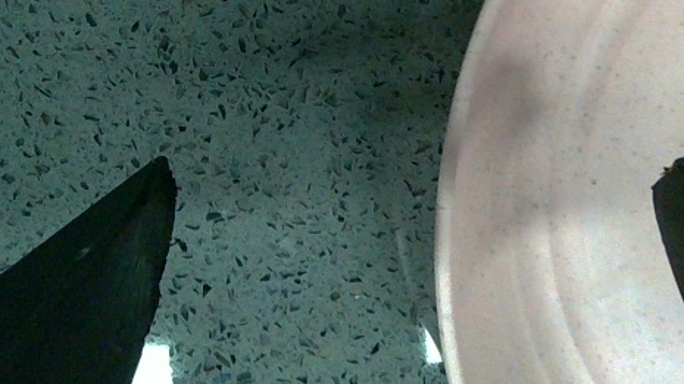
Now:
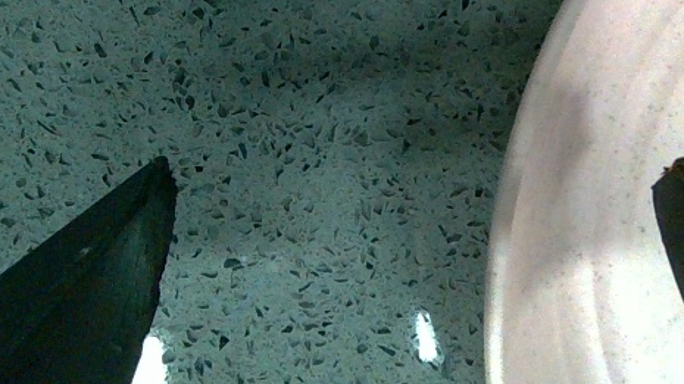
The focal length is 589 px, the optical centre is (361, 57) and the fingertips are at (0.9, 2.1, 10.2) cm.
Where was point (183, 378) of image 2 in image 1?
[169, 323]
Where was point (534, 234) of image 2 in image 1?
[488, 182]
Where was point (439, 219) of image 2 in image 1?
[405, 174]
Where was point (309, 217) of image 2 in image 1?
[284, 172]
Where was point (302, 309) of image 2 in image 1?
[278, 259]
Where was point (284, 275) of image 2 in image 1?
[262, 227]
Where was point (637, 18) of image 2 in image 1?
out of view
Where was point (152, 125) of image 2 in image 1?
[139, 89]
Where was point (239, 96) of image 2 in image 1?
[218, 61]
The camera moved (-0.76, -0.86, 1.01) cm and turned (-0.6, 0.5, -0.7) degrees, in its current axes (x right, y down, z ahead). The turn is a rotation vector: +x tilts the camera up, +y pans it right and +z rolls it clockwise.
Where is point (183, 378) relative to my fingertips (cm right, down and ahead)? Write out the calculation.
Same point in image 1: (169, 323)
Lens distortion: small
With the camera's turn undone = (169, 323) rotated by (0.6, -0.5, 0.7) degrees = (161, 314)
Parallax in y = 314 - 378 = -64 px
Pixels from centre = 314 - 57 = 257 px
Depth = (focal length * move down - pixels from centre * move ahead) / parallax = (589 * (-0.86) - 257 * 1.01) / (-64) = (-506.54 - 259.57) / (-64) = -766.11 / (-64) = 12.0 cm
Right of the camera = (x - centre x) * depth / focal length = (183 - 361) * 12.0 / 589 = -3.6 cm
Down from the camera = (y - centre y) * depth / focal length = (378 - 57) * 12.0 / 589 = 6.5 cm
Offset = (right, down, depth) - fingertips = (-3.6, 6.5, 12.0) - (0.9, 2.1, 10.2) = (-4.5, 4.4, 1.8) cm
Between the fingers? no
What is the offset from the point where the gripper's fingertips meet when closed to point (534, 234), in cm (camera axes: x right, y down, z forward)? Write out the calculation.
Same point in image 1: (488, 182)
Lens distortion: small
With the camera's turn undone = (488, 182) rotated by (0.6, -0.5, 0.7) degrees = (481, 177)
Parallax in y = 177 - 234 = -57 px
Pixels from centre = 177 - 57 = 120 px
Depth = (focal length * move down - pixels from centre * move ahead) / parallax = (589 * (-0.86) - 120 * 1.01) / (-57) = (-506.54 - 121.2) / (-57) = -627.74 / (-57) = 11.0 cm
Right of the camera = (x - centre x) * depth / focal length = (534 - 361) * 11.0 / 589 = 3.2 cm
Down from the camera = (y - centre y) * depth / focal length = (234 - 57) * 11.0 / 589 = 3.3 cm
Offset = (right, down, depth) - fingertips = (3.2, 3.3, 11.0) - (0.9, 2.1, 10.2) = (2.3, 1.2, 0.8) cm
Between the fingers? maybe
